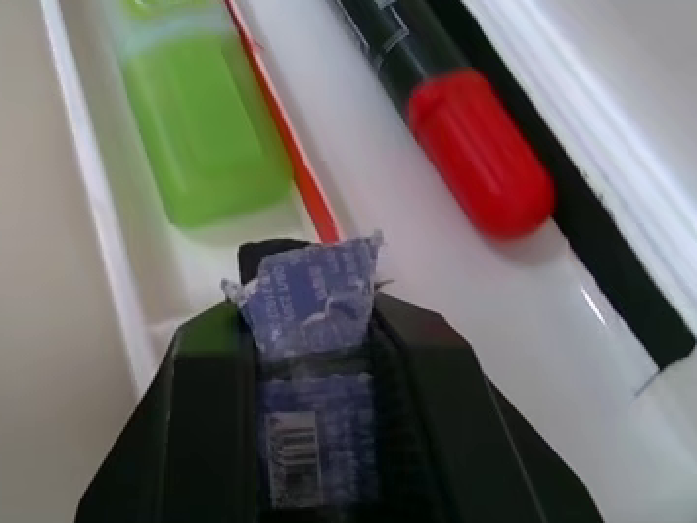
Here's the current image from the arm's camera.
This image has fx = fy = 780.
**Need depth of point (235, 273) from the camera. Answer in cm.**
14.3 centimeters

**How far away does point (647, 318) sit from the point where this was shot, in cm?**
14.4 centimeters

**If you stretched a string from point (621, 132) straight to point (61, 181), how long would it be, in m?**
0.111 meters

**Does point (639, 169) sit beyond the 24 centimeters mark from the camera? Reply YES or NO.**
NO

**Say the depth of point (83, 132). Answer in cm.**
16.1 centimeters

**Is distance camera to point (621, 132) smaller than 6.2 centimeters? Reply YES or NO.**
NO

